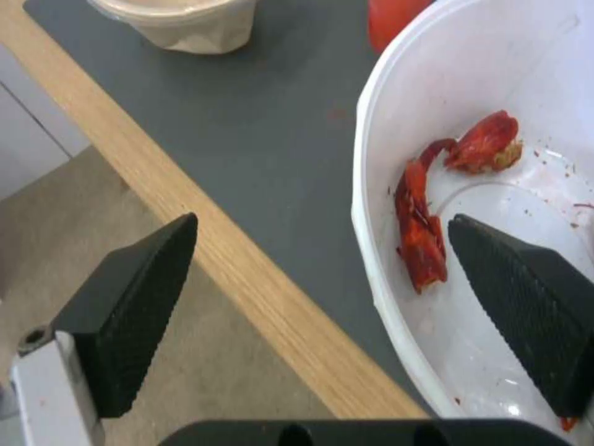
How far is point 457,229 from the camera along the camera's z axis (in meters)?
0.113

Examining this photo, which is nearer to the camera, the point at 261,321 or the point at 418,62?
the point at 418,62

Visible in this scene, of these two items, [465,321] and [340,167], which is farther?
[340,167]

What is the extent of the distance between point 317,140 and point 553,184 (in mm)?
187

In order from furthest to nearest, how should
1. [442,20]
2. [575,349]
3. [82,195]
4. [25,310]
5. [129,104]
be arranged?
[82,195] > [25,310] > [129,104] > [442,20] > [575,349]

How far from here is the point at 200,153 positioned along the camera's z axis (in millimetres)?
286

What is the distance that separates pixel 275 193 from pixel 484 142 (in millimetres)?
164

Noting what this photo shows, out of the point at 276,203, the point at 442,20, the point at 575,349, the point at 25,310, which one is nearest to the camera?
the point at 575,349

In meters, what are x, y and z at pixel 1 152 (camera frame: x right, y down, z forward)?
(-1.170, -0.204, 1.176)

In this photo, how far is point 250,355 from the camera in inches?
39.85

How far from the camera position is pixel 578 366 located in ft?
0.227

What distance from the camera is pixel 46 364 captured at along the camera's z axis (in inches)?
2.38

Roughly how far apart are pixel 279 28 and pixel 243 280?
226 millimetres

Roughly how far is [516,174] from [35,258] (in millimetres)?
1595

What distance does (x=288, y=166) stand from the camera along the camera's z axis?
0.270 meters

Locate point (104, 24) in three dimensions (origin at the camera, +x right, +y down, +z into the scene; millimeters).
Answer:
(-247, -188, 379)

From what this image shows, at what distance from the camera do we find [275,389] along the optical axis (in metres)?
0.969

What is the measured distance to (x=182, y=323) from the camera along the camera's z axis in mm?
1072

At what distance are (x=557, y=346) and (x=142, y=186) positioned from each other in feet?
0.979

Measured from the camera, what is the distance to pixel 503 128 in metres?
0.216

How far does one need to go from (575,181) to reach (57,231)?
1.606 metres

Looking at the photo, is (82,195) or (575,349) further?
(82,195)

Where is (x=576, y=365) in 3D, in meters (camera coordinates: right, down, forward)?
(0.065, 0.025, 0.069)
